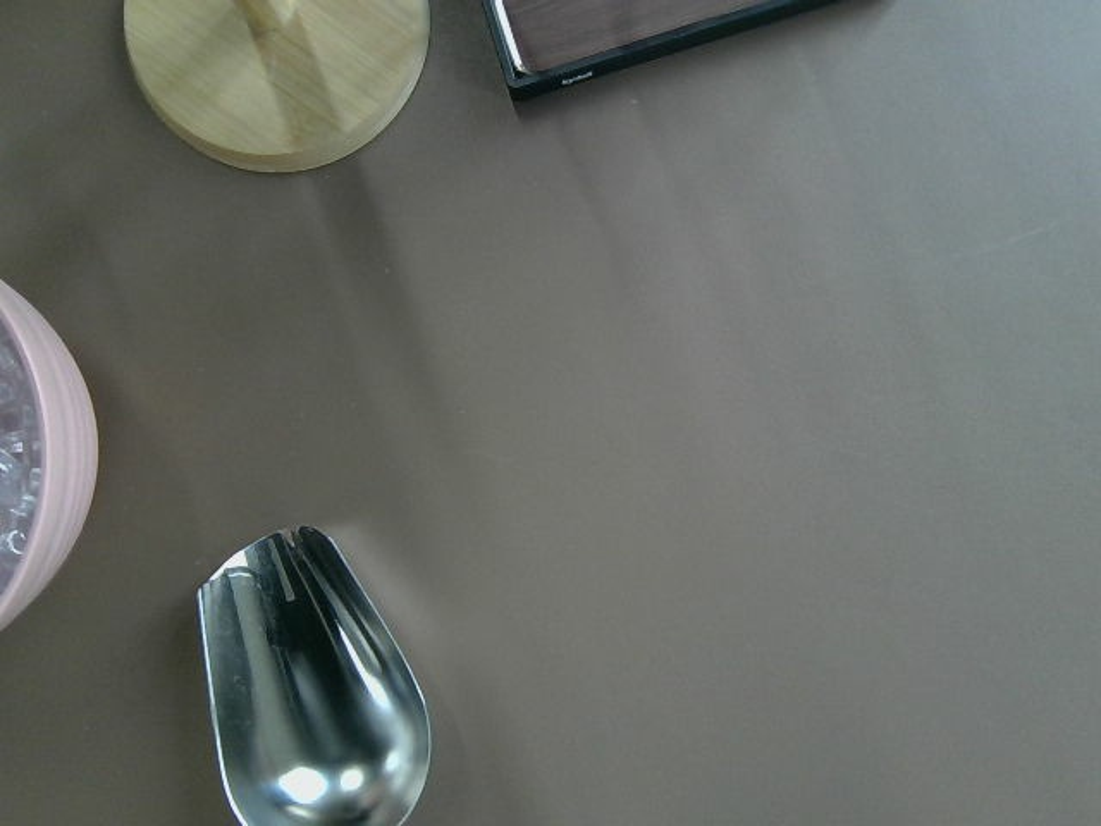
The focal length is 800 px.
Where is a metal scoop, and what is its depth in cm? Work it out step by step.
Location: (319, 715)
Edge pixels: (210, 699), (409, 666)
Size in pixels = sqrt((409 - 210)^2 + (699 - 666)^2) = 202 px
Physical size: about 9.3 cm
Depth = focal length * physical size / size in pixels = 800 * 9.3 / 202 = 36.8 cm
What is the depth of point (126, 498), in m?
0.394
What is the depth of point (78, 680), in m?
0.392
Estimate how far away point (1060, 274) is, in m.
0.389
